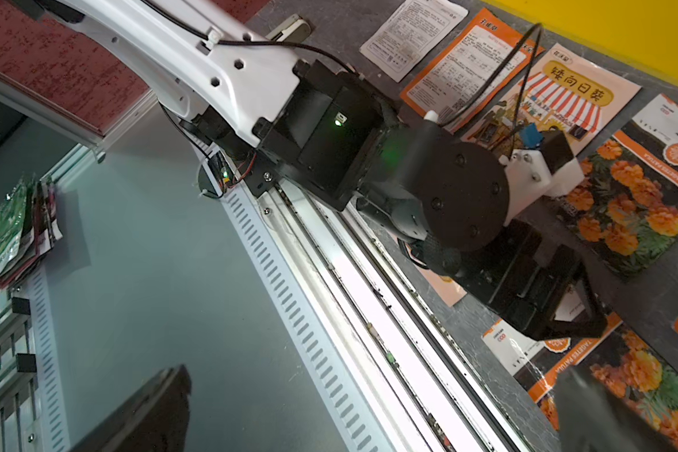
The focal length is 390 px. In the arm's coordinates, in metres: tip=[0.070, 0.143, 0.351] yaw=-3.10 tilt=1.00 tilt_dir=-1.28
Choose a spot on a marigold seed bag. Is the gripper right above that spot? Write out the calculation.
Marigold seed bag: pixel (644, 382)
Where the gripper would land: (488, 394)
Error right in the picture ≈ 0.134 m
Error up in the picture ≈ 0.009 m
Picture right, in the arm's axes = (cos(yaw), sin(yaw)) = (cos(-3.10), sin(-3.10)) = (-0.999, -0.042)
Picture up, in the arm's axes = (-sin(yaw), cos(yaw)) = (0.042, -0.999)
Move = error right × picture right + error up × picture up = 0.134 × (-0.999, -0.042) + 0.009 × (0.042, -0.999) = (-0.133, -0.015) m
Goal = tip + move = (0.070, 0.143) + (-0.133, -0.015) = (-0.063, 0.128) m
Length of the move = √((-0.133)² + (-0.015)²) = 0.134 m
Lined up (within 0.02 m)? 0.134 ≥ 0.02, so no
